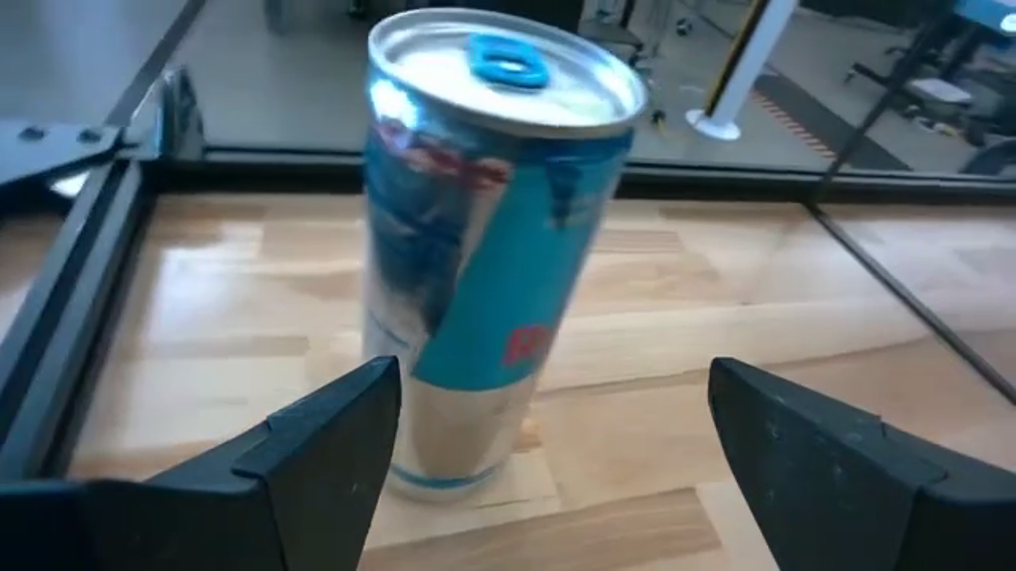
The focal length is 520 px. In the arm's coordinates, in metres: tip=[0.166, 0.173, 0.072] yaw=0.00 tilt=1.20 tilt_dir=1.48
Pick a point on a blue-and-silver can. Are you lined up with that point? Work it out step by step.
Blue-and-silver can: at (484, 238)
Where the gripper would land if lowered vertically: (485, 536)
Offset right in the picture ≈ -0.022 m
Offset up in the picture ≈ 0.011 m
Picture right, in the arm's axes = (cos(yaw), sin(yaw)) = (cos(0.00), sin(0.00)) = (1.000, 0.000)
Picture up, in the arm's axes = (-sin(yaw), cos(yaw)) = (0.000, 1.000)
Move = offset right × picture right + offset up × picture up = -0.022 × (1.000, 0.000) + 0.011 × (0.000, 1.000) = (-0.022, 0.011) m
Target = tip + move = (0.166, 0.173) + (-0.022, 0.011) = (0.144, 0.184) m
Distance to move = √((-0.022)² + 0.011²) = 0.025 m
Lined up (within 0.02 m)? 0.025 ≥ 0.02, so no
